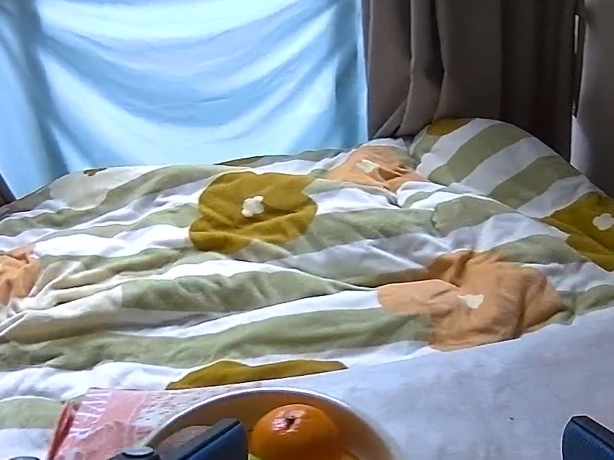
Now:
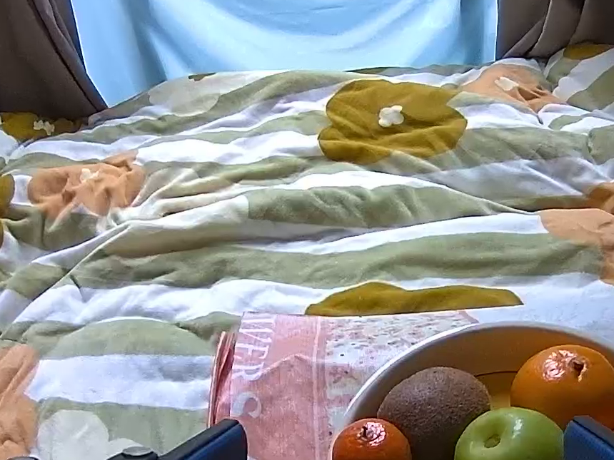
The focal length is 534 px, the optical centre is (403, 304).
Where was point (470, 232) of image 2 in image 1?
[309, 311]
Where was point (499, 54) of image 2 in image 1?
[370, 135]
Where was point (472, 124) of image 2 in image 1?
[321, 210]
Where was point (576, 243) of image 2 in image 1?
[406, 314]
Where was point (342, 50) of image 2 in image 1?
[227, 139]
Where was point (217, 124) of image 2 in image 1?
[105, 218]
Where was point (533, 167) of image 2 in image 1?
[376, 246]
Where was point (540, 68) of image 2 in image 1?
[405, 147]
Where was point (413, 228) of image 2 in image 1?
[262, 310]
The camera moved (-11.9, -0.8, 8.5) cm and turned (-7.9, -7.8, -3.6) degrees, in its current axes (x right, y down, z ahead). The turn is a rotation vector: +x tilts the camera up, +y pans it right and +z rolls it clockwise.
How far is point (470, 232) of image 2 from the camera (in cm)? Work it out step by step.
In image 1: (309, 311)
Lens distortion: small
Corrected for the turn = (309, 311) rotated by (7.9, 7.8, 3.6) degrees = (384, 234)
Disparity in x = 384 - 470 = -86 px
Pixels from centre = 384 - 403 = -19 px
Depth = (focal length * move right - pixels from centre * move ahead) / disparity = (534 * (-11.9) - (-19) * 8.5) / (-86) = (-6354.6 - (-161.5)) / (-86) = -6193.1 / (-86) = 72.0 cm
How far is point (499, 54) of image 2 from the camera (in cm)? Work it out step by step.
In image 1: (370, 135)
Lens distortion: too large to triangulate
Estimated depth ~ 129.1 cm
